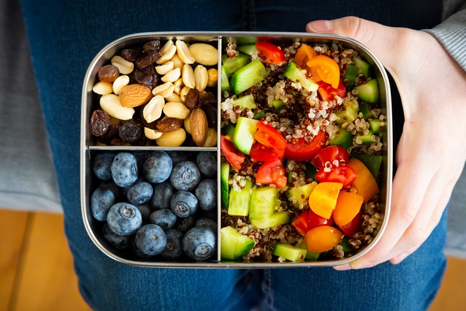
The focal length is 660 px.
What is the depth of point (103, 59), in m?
0.423
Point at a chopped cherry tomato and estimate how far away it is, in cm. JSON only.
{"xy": [338, 175], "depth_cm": 40.8}
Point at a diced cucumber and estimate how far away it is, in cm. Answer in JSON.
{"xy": [224, 183], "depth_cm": 42.1}
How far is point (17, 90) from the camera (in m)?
0.530
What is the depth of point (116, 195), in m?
0.425
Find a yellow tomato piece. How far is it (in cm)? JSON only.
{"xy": [364, 180], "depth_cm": 41.3}
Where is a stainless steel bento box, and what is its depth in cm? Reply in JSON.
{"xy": [194, 149], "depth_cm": 41.7}
